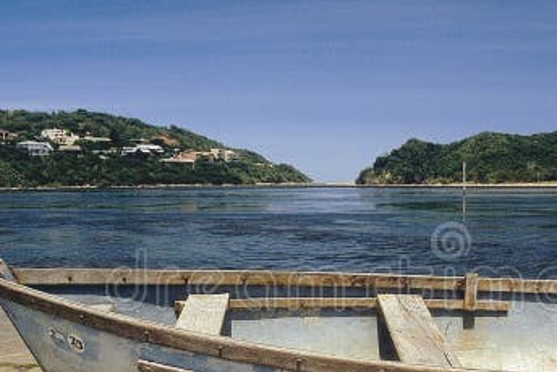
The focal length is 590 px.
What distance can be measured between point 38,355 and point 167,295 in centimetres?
276

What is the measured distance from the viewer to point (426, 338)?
588cm

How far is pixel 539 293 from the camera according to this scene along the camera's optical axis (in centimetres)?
784

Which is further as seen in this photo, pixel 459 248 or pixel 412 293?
pixel 459 248

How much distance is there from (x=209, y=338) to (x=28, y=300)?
5.42ft

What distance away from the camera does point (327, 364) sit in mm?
4613

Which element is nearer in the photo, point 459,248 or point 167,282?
point 167,282

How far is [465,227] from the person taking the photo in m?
39.1

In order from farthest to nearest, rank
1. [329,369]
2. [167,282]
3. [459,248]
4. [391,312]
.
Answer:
[459,248] → [167,282] → [391,312] → [329,369]

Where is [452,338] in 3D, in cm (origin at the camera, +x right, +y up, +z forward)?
(232, -204, 749)

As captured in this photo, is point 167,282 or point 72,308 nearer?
point 72,308

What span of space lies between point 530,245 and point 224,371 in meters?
26.4

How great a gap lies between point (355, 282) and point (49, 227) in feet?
125

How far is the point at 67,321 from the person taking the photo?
5162mm

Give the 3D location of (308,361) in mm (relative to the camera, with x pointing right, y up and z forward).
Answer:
(248, -1425, 4647)

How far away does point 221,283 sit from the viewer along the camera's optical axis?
818 centimetres

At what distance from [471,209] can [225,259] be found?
41.3 m

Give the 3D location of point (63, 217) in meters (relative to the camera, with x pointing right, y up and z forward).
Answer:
(-17.38, -2.97, 51.62)

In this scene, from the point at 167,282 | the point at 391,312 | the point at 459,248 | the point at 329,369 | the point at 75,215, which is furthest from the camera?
the point at 75,215

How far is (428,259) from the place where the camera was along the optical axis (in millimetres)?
23815

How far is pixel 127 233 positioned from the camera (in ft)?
124

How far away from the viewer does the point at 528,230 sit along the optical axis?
34.9 metres

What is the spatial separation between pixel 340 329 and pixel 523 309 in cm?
255
